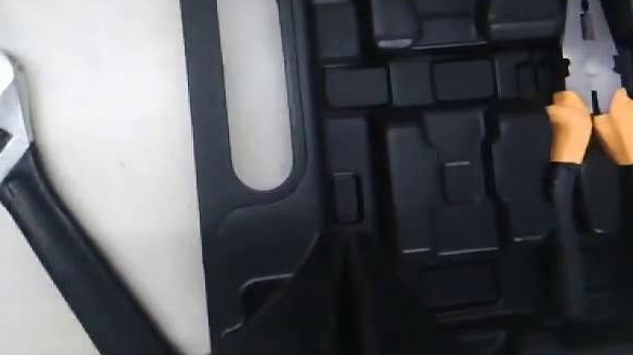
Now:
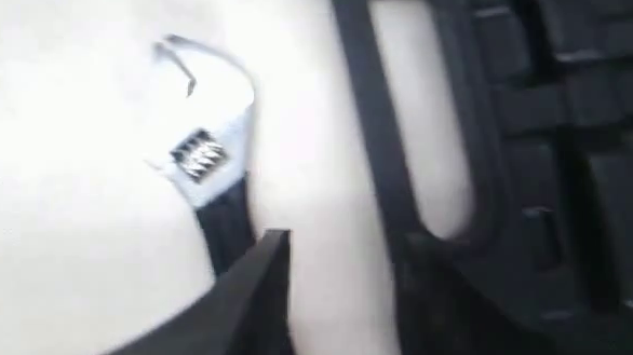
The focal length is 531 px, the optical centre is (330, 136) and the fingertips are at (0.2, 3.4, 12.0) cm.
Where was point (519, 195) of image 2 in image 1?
[331, 161]
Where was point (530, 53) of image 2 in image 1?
[359, 39]
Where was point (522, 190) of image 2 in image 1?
[335, 156]
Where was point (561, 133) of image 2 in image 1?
[373, 110]
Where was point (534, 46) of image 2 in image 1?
[362, 34]
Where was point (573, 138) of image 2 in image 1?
[380, 114]
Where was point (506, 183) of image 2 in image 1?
[318, 148]
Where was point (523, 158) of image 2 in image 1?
[339, 129]
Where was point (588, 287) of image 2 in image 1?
[375, 239]
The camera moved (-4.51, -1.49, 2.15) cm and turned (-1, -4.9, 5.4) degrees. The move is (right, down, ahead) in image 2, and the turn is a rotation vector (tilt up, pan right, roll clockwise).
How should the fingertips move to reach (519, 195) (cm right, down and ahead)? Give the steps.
Match in image 1: (331, 161)
Lens distortion: small
With the camera's turn undone = (331, 161) rotated by (1, 4.9, -5.4) degrees = (378, 149)
Disparity in x = 378 - 519 = -141 px
Pixels from centre = 378 - 330 = 48 px
Depth = (focal length * move right - pixels from centre * move ahead) / disparity = (531 * (-4.51) - 48 * 2.15) / (-141) = (-2394.81 - 103.2) / (-141) = -2498.01 / (-141) = 17.7 cm
Right of the camera = (x - centre x) * depth / focal length = (519 - 330) * 17.7 / 531 = 6.3 cm
Down from the camera = (y - centre y) * depth / focal length = (195 - 136) * 17.7 / 531 = 2.0 cm
From the fingertips = (right, down, depth) - fingertips = (6.3, 2.0, 17.7) - (0.2, 3.4, 12.0) = (6.1, -1.4, 5.7) cm
Is that point where the fingertips would close? no
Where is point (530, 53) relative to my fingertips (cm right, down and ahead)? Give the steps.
Match in image 1: (359, 39)
Lens distortion: small
With the camera's turn undone = (359, 39) rotated by (1, 4.9, -5.4) degrees = (395, 24)
Disparity in x = 395 - 530 = -135 px
Pixels from centre = 395 - 330 = 65 px
Depth = (focal length * move right - pixels from centre * move ahead) / disparity = (531 * (-4.51) - 65 * 2.15) / (-135) = (-2394.81 - 139.75) / (-135) = -2534.56 / (-135) = 18.8 cm
Right of the camera = (x - centre x) * depth / focal length = (530 - 330) * 18.8 / 531 = 7.1 cm
Down from the camera = (y - centre y) * depth / focal length = (53 - 136) * 18.8 / 531 = -2.9 cm
From the fingertips = (right, down, depth) - fingertips = (7.1, -2.9, 18.8) - (0.2, 3.4, 12.0) = (6.9, -6.3, 6.8) cm
Is that point where the fingertips would close? no
